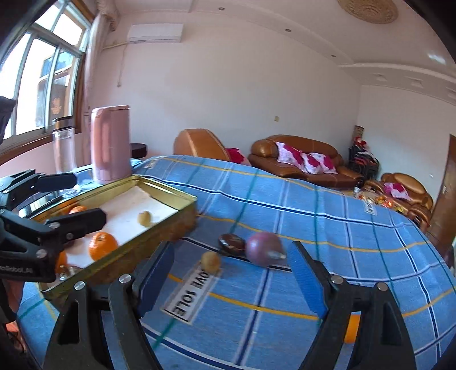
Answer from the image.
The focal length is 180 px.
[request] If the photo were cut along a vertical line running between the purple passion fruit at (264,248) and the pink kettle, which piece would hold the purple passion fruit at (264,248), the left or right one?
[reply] right
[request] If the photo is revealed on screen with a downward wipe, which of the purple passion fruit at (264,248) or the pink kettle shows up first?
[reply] the pink kettle
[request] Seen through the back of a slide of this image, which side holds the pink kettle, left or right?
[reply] right
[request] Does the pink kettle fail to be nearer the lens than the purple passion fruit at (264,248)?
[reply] yes
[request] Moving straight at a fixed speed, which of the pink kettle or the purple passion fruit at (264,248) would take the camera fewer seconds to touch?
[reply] the purple passion fruit
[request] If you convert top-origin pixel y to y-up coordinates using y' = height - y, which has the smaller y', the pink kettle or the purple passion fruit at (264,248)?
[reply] the purple passion fruit
